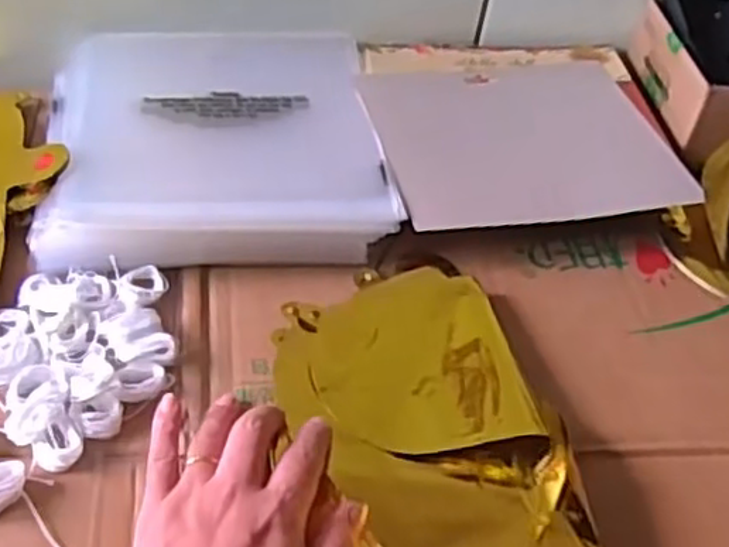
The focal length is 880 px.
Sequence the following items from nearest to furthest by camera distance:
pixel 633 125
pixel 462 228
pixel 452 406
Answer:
pixel 452 406 → pixel 462 228 → pixel 633 125

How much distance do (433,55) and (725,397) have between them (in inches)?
12.87

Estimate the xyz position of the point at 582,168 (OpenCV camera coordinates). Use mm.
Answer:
(142, -71, 611)

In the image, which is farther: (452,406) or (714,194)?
(714,194)

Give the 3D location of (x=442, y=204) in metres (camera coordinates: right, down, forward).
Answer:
(0.047, -0.045, 0.568)

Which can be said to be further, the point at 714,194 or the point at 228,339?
the point at 714,194

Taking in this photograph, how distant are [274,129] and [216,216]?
10.1 cm

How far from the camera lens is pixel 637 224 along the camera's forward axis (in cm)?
61.5

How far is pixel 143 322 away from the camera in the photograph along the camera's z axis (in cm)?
48.7

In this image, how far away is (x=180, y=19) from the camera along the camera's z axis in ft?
2.399

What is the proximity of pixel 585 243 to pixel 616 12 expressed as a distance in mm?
236

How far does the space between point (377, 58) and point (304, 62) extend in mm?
57

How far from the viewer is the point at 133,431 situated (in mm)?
458

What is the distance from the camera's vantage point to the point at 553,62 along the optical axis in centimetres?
70.4

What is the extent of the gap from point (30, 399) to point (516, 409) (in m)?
0.256

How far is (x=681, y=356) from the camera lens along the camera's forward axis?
0.541 m

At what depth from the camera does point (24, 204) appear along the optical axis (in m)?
0.541

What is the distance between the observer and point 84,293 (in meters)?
0.502

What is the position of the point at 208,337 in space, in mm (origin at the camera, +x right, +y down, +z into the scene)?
(-93, 36, 509)

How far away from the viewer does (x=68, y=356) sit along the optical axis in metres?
0.476

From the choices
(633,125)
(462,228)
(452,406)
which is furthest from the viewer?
(633,125)

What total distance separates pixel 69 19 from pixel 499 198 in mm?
384
